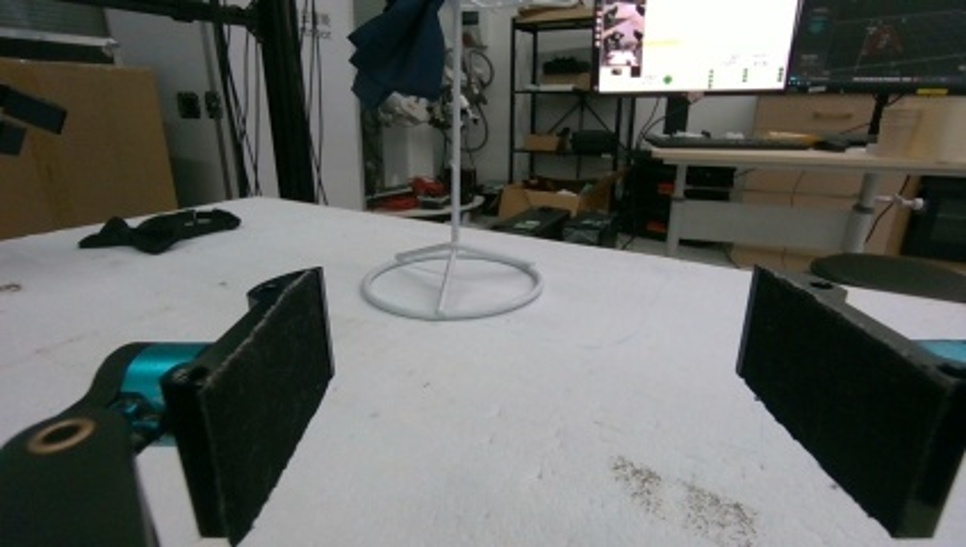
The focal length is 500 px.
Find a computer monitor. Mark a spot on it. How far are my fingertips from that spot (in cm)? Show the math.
Where the fingertips would meet: pixel (522, 301), depth ≈ 11.2 cm
Computer monitor: pixel (675, 46), depth ≈ 156.8 cm
Ahead = object depth − fingertip depth = 156.8 − 11.2 = 145.6 cm
Right of the fingertips ≈ 60.4 cm
Down from the fingertips ≈ -72.5 cm
Distance = √(ahead² + right² + down²) = √(145.6² + 60.4² + (-72.5)²) = 173.5 cm
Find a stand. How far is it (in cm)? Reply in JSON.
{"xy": [452, 251], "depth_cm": 37.4}
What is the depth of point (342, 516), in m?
0.170
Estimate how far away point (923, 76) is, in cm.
138.6
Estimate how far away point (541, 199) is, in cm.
267.0
